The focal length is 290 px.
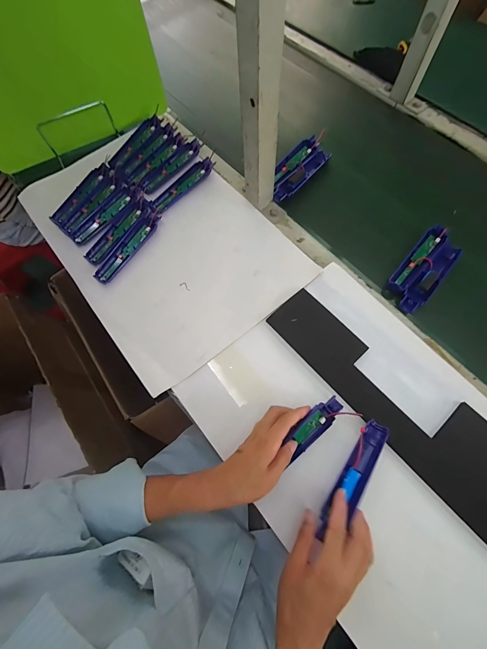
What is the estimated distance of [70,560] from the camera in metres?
0.27

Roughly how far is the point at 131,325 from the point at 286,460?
328 mm

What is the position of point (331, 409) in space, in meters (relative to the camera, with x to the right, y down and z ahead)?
(0.129, 0.124, 0.417)

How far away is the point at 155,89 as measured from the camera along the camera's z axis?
646 millimetres

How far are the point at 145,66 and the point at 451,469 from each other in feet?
3.36

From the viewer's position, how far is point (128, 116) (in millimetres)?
673

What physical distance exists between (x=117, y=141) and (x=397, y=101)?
66.6cm

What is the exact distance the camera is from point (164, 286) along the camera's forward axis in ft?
1.71

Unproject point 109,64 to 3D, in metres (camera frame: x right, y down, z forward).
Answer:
(-0.272, -0.527, 0.581)

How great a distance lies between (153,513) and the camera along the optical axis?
0.34 metres

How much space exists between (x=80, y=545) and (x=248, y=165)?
574mm

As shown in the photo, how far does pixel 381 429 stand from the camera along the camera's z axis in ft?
1.35

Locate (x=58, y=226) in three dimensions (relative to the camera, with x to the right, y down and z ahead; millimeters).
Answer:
(-361, -190, 558)

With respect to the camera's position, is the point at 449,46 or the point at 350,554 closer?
the point at 350,554

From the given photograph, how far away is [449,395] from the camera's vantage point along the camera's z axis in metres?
0.44

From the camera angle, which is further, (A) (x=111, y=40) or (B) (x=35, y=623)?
(A) (x=111, y=40)

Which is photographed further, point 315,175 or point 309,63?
point 309,63

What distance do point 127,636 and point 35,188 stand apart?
2.470 ft

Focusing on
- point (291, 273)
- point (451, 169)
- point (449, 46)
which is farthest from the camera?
point (449, 46)

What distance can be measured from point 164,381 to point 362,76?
88.5 cm

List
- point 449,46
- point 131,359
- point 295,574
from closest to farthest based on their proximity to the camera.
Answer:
point 295,574 → point 131,359 → point 449,46

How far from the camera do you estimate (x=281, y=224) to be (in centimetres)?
57.4

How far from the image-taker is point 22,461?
0.79 meters
